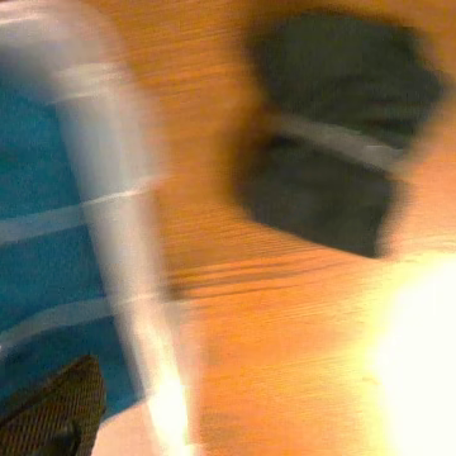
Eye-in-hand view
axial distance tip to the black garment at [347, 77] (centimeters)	22
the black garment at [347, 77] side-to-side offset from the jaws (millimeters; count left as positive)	-46
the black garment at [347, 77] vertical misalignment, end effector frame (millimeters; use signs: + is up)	47
